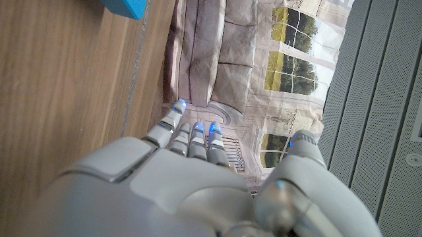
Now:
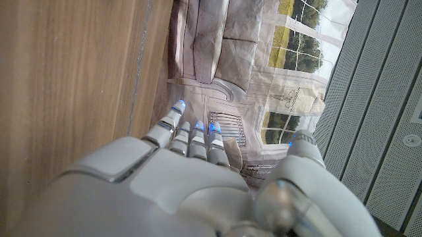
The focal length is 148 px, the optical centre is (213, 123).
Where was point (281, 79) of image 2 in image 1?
[277, 101]
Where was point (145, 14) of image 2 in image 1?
[137, 45]
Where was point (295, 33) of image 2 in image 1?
[289, 57]
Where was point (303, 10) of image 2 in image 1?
[295, 36]
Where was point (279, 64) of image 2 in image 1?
[275, 87]
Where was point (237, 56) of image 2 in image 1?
[233, 80]
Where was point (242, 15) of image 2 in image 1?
[237, 41]
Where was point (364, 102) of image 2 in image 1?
[361, 123]
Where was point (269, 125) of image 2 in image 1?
[268, 147]
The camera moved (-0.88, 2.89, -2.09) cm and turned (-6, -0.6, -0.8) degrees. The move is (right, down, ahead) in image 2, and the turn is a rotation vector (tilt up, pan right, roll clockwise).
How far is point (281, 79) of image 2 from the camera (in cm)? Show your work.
Match in image 1: (277, 101)
Lens distortion: small
Without the rotation = (277, 101) rotated by (6, 0.6, 0.8) degrees = (281, 86)
Parallax in y = 86 - 79 = 7 px, too small to triangulate
Depth by eye ≈ 64.4 cm
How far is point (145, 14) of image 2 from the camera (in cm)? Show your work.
Match in image 1: (137, 45)
Lens distortion: small, but non-square pixels can throw off triangulation
Depth by eye ≈ 32.1 cm
